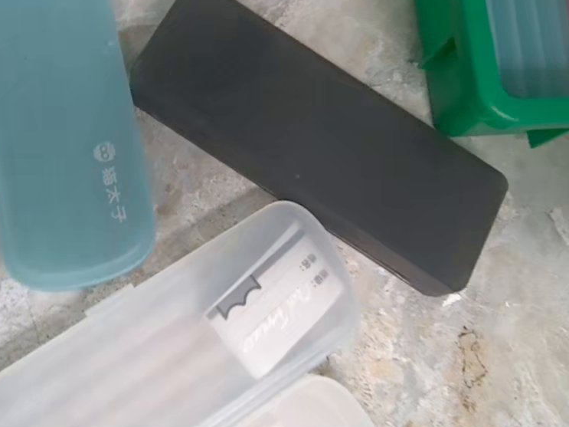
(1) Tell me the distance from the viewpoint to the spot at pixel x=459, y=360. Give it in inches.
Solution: 11.7 inches
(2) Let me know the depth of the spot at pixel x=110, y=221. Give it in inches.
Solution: 9.5 inches
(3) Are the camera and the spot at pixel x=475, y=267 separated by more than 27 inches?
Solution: no
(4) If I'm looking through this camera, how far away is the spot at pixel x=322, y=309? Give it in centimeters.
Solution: 27.2 centimeters
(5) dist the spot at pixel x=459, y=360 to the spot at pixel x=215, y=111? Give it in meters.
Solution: 0.180 meters
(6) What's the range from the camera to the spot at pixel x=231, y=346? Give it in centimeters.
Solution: 25.6 centimeters
